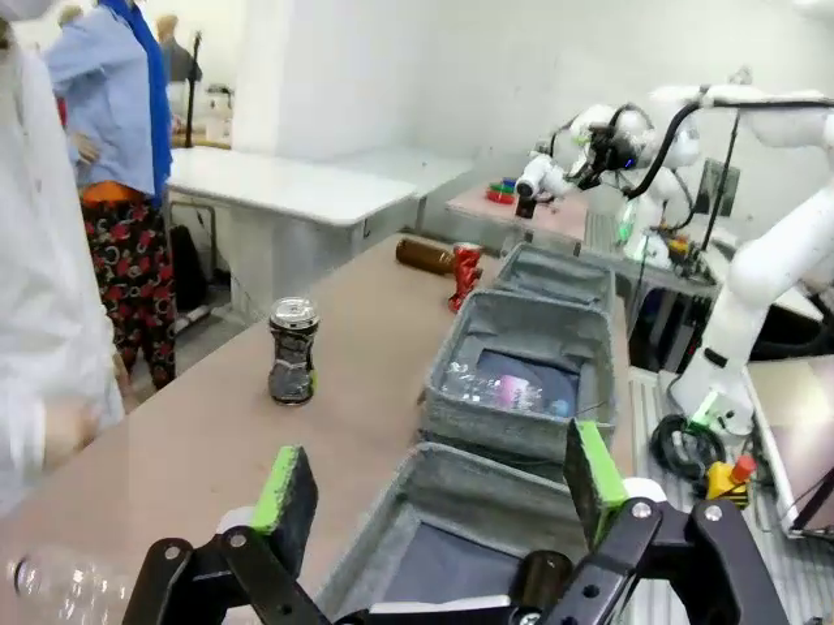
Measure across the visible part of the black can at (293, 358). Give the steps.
Physical size ≈ 13.2 cm
Edge pixels: (293, 297), (293, 404)
Size in pixels = 404 - 297 = 107 px
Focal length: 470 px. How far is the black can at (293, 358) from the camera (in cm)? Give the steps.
Distance = focal length · physical size / size in pixels = 470 · 13.2 / 107 = 58.0 cm
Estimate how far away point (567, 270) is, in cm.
100.2
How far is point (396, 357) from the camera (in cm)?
70.5
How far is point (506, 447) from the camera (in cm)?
48.9
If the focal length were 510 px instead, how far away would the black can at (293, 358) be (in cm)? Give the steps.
Distance = focal length · physical size / size in pixels = 510 · 13.2 / 107 = 62.9 cm
